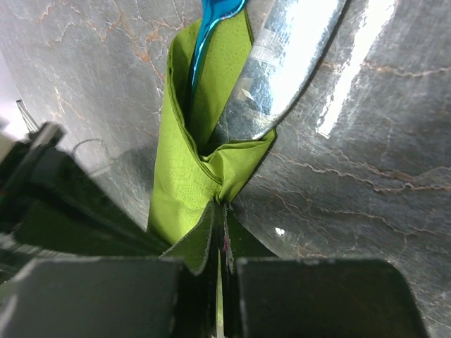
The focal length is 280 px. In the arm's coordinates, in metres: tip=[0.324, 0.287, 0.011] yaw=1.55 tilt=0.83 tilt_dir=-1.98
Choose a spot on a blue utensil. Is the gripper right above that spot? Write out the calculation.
Blue utensil: at (218, 10)
Going straight down, the gripper lands at: (226, 204)
Offset right in the image ~ 0.001 m
Offset up in the image ~ 0.093 m
Image right, in the arm's axes = (cos(yaw), sin(yaw)) = (cos(1.55), sin(1.55)) = (0.021, 1.000)
Image up, in the arm's axes = (-sin(yaw), cos(yaw)) = (-1.000, 0.021)
Move = offset right * image right + offset up * image up = 0.001 * (0.021, 1.000) + 0.093 * (-1.000, 0.021) = (-0.093, 0.003) m
New position = tip + move = (0.324, 0.287) + (-0.093, 0.003) = (0.231, 0.290) m
Length of the move = sqrt((-0.093)**2 + 0.003**2) = 0.093 m
Lined up (within 0.02 m)? 0.093 >= 0.02, so no
